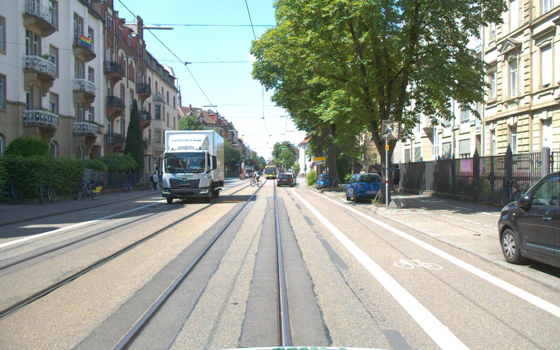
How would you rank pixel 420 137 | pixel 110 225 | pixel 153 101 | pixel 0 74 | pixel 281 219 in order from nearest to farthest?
pixel 110 225 → pixel 281 219 → pixel 0 74 → pixel 420 137 → pixel 153 101

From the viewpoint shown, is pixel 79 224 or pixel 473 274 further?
pixel 79 224

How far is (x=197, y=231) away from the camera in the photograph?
38.7ft

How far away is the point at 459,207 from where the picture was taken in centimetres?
1823

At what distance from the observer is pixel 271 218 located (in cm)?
1509

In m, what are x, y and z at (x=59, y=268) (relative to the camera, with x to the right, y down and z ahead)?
(-3.58, 1.45, 7.47)

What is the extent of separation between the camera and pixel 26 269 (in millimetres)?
7466

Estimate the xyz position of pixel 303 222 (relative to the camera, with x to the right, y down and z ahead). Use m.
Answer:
(0.55, 1.43, 14.02)

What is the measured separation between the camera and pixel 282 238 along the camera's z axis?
1050cm

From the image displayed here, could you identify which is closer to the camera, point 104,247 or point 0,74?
point 104,247

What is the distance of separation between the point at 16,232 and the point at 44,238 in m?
2.05

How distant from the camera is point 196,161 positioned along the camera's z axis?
2490 centimetres

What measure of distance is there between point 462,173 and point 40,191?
66.1ft

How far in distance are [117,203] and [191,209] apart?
23.7ft

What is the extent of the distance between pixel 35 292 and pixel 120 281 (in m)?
1.05

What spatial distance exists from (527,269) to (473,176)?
14691mm

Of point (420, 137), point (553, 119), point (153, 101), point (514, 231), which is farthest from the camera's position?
point (153, 101)

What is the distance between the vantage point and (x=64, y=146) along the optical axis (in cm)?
3851

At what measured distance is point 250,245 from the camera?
9.64m

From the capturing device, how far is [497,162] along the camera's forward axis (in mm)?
19277

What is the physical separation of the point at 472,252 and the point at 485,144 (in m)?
26.2

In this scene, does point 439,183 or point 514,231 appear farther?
point 439,183

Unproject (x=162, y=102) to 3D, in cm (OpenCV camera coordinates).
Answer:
(-1752, -961, 6786)
